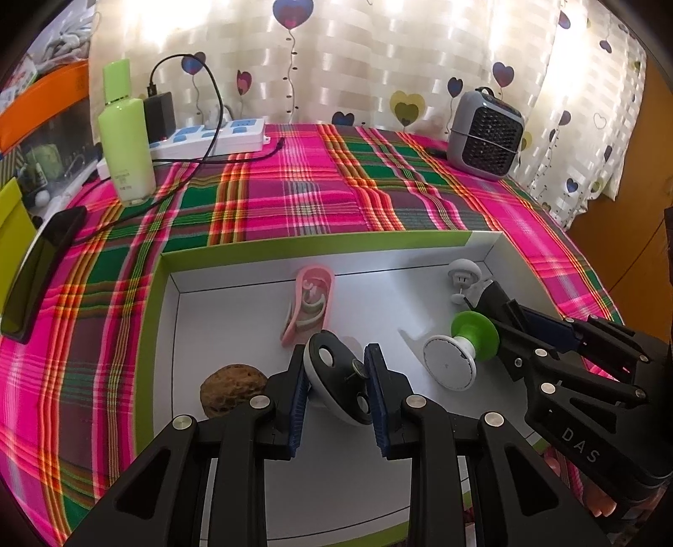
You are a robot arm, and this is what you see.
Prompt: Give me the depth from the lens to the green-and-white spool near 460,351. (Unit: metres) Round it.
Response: 0.11 metres

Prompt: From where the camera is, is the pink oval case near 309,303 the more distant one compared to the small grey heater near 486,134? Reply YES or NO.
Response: NO

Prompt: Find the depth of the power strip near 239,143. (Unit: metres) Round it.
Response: 0.26 metres

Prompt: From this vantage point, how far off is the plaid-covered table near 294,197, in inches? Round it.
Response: 9 inches

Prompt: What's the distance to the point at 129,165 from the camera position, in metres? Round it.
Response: 0.16 metres

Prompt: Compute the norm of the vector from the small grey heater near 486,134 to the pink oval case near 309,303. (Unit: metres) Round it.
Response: 0.35 metres

